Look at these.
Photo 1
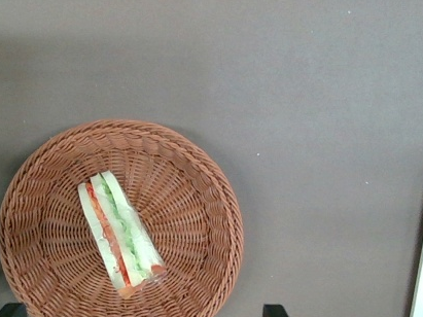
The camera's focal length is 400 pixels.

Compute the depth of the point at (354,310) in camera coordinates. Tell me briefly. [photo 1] I'd estimate 563 mm.
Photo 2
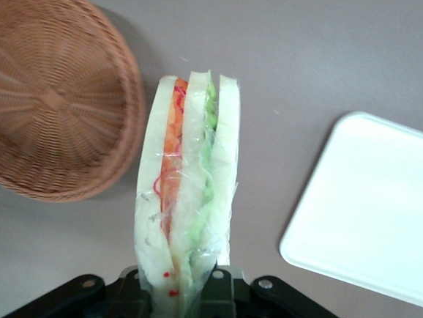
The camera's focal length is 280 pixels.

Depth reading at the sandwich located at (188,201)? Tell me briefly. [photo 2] About 112 mm from the camera.
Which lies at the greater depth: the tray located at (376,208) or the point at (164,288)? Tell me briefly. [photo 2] Probably the tray located at (376,208).
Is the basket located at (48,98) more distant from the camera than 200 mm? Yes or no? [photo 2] yes
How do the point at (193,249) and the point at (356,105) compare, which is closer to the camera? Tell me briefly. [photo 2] The point at (193,249) is nearer the lens.
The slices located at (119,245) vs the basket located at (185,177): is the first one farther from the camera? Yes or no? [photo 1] no
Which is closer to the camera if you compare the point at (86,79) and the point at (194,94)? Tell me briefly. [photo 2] Going with the point at (194,94).
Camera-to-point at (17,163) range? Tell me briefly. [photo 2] That's 438 mm.
